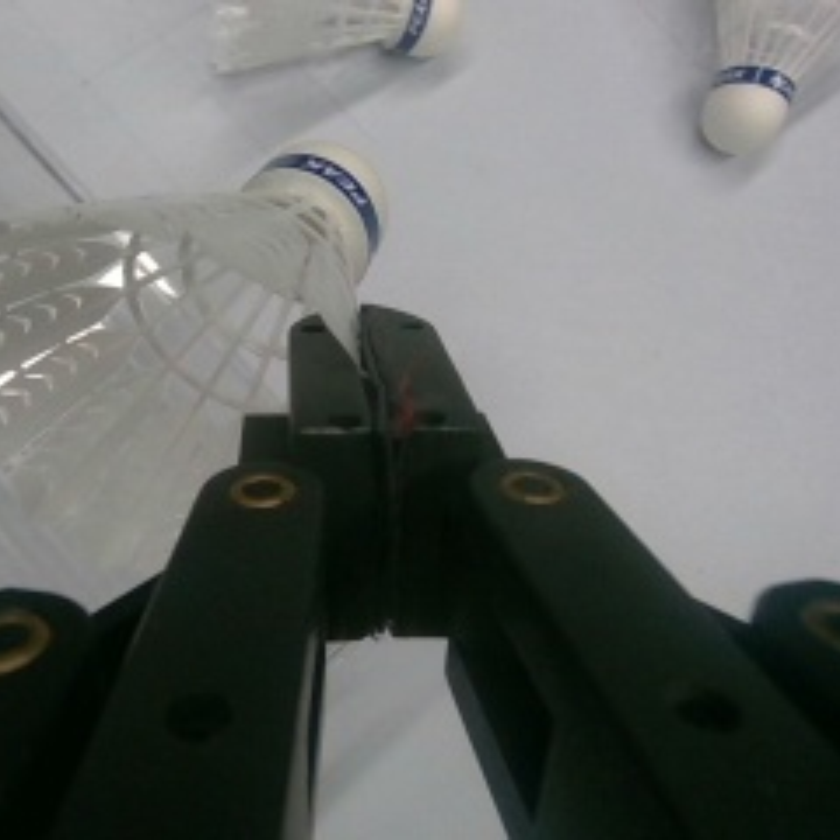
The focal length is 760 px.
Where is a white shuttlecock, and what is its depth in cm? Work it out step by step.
Position in the image: (250, 43)
Edge pixels: (215, 36), (453, 36)
Size in pixels = 453 - 215 = 238 px
True size ≈ 7.9 cm
Distance from the camera = focal length × true size / size in pixels = 760 × 7.9 / 238 = 25.2 cm
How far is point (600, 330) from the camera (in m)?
0.250
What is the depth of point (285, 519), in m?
0.076
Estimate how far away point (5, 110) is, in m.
0.239
